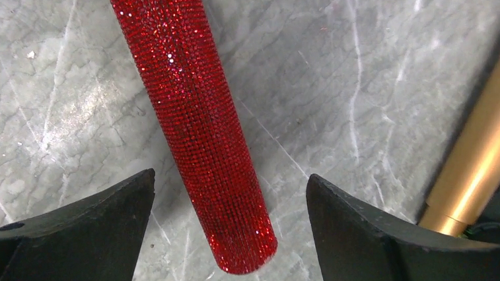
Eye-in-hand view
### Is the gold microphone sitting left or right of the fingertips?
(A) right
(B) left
(A) right

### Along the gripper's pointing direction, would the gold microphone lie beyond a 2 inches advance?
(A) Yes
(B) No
(B) No

